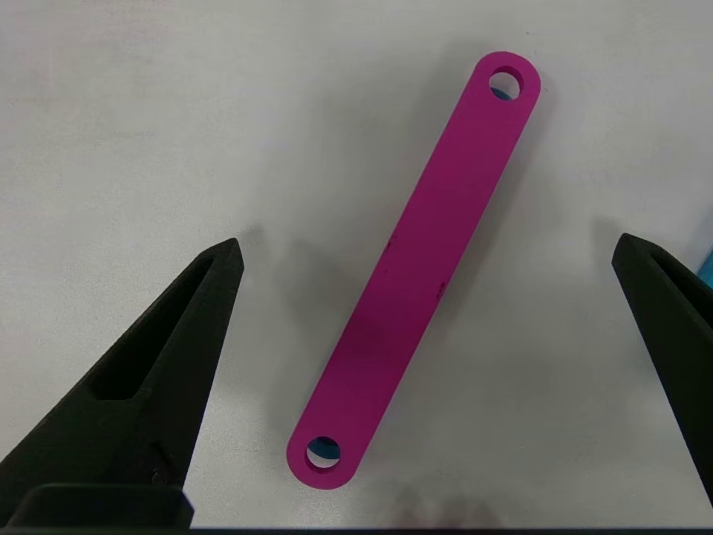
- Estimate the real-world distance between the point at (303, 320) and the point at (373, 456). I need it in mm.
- ~44 mm
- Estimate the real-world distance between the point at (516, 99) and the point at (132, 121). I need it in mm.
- ~112 mm
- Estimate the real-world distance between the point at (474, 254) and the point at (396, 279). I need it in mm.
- ~27 mm
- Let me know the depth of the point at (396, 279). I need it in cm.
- ~13 cm
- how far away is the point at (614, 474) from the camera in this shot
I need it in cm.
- ~14 cm
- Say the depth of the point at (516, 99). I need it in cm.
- ~13 cm
